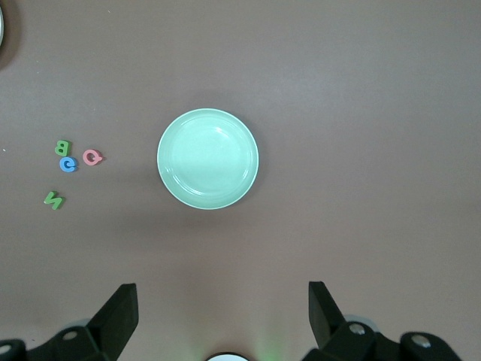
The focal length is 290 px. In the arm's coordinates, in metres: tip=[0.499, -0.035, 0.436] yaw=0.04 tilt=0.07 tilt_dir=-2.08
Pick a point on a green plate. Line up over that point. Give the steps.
Green plate: pixel (208, 159)
Where the gripper would land: (242, 173)
Offset right in the image ≈ -0.069 m
Offset up in the image ≈ 0.030 m
Image right, in the arm's axes = (cos(yaw), sin(yaw)) = (cos(0.04), sin(0.04)) = (0.999, 0.040)
Image up, in the arm's axes = (-sin(yaw), cos(yaw)) = (-0.040, 0.999)
Move = offset right × image right + offset up × image up = -0.069 × (0.999, 0.040) + 0.030 × (-0.040, 0.999) = (-0.070, 0.027) m
New position = tip + move = (0.499, -0.035) + (-0.070, 0.027) = (0.429, -0.008) m
Distance to move = √((-0.070)² + 0.027²) = 0.075 m
Already lined up (within 0.02 m)? 0.075 ≥ 0.02, so no
